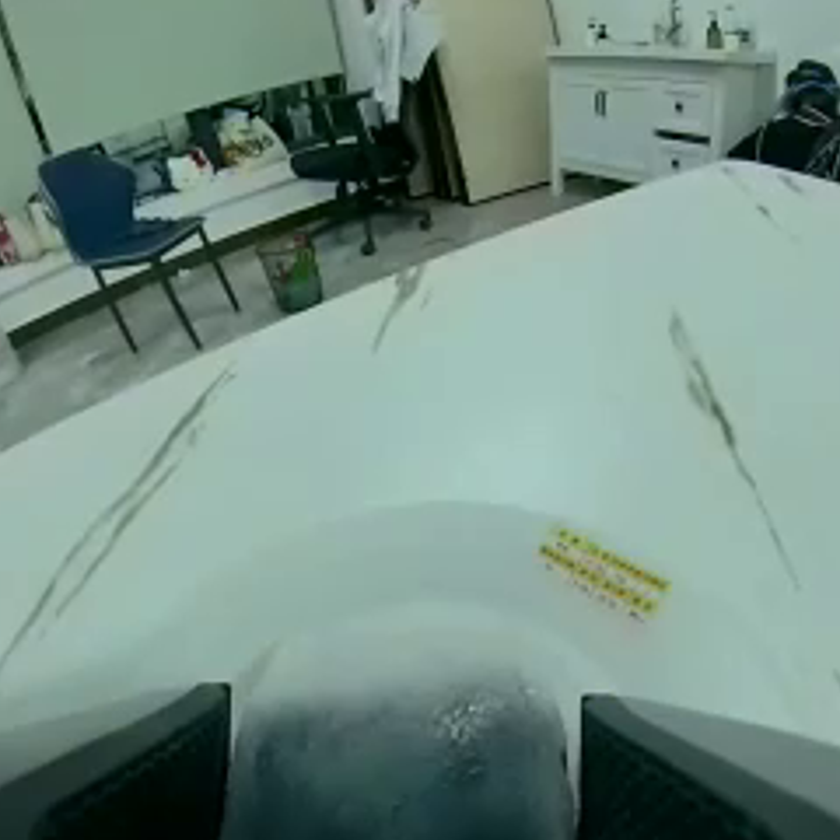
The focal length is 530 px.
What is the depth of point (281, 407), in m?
0.224
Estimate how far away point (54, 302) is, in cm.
263.6
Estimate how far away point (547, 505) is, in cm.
16.1
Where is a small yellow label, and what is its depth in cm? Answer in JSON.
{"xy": [603, 572], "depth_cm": 14.0}
